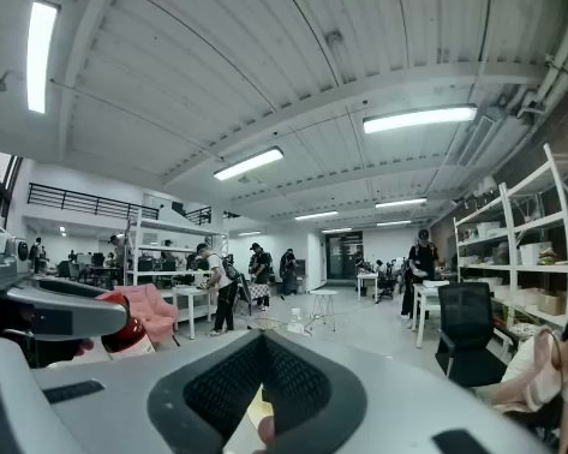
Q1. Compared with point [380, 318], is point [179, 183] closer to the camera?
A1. No

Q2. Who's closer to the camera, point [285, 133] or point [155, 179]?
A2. Point [285, 133]

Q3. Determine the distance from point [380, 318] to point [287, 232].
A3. Roughly 359 cm

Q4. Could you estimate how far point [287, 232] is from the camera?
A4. Roughly 583 cm

